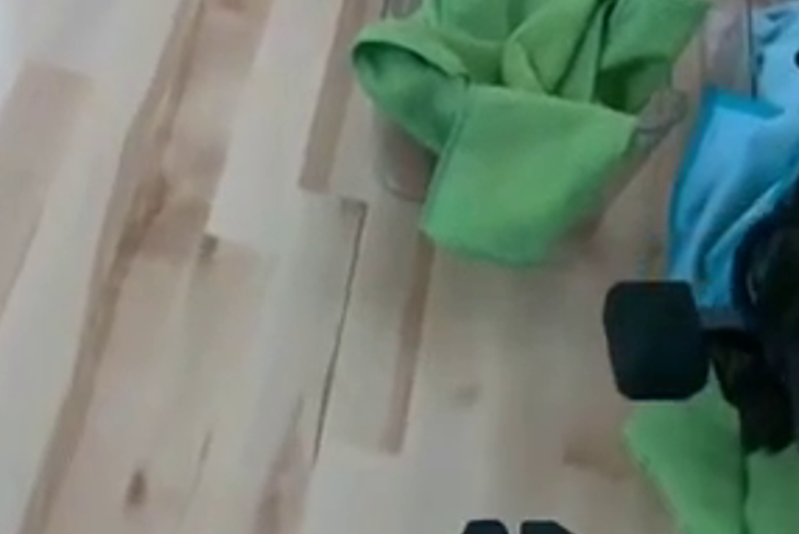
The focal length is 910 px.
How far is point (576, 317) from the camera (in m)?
0.533
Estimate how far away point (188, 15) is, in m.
0.577
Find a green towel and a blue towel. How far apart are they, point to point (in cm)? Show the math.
Green towel: pixel (523, 107), depth ~ 43.4 cm
Blue towel: pixel (752, 135), depth ~ 46.9 cm
Gap in the image plane ~ 12.3 cm
Depth gap = 46.9 - 43.4 = 3.5 cm
Straight-line distance = sqrt(gap in the image plane**2 + depth gap**2) = sqrt(12.3**2 + 3.5**2) = 12.8 cm
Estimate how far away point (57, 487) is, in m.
0.442
